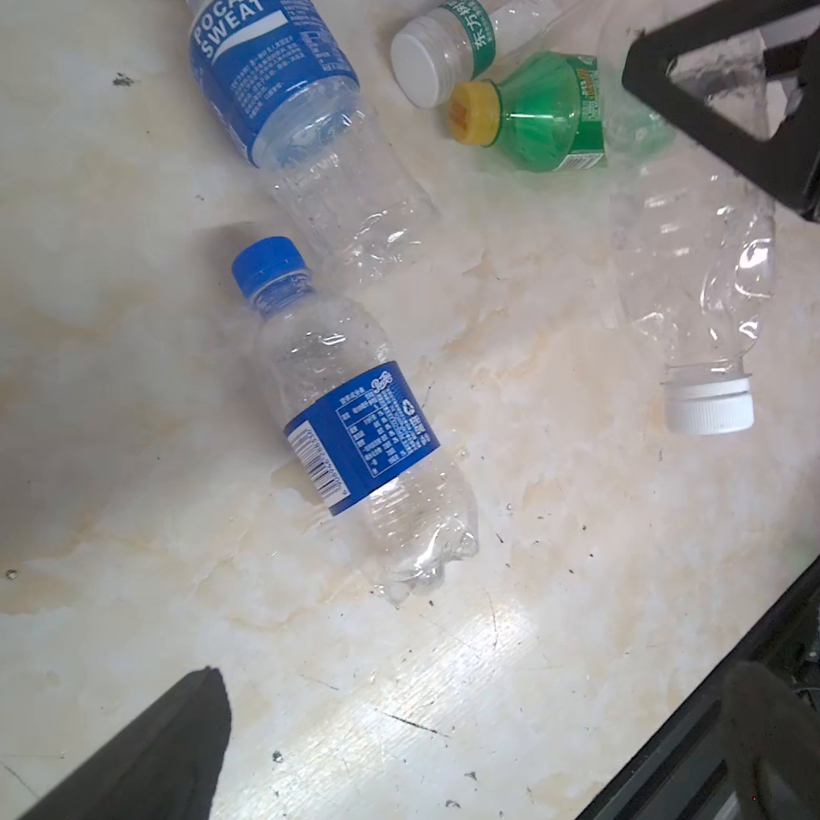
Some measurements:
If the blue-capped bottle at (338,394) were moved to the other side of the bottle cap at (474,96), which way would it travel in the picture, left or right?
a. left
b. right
b
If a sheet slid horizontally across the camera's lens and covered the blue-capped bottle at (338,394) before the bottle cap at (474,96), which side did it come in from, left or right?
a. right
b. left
b
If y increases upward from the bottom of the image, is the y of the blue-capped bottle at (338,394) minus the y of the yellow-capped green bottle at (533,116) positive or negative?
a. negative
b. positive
a
